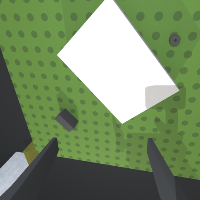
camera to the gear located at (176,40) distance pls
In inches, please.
12.4 in
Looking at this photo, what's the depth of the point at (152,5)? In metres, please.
0.306 m
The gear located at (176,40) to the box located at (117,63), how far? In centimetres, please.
14.1 cm
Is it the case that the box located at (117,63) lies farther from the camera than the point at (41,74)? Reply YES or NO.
NO
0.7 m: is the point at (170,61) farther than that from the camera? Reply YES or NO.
NO
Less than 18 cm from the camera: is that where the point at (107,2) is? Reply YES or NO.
NO
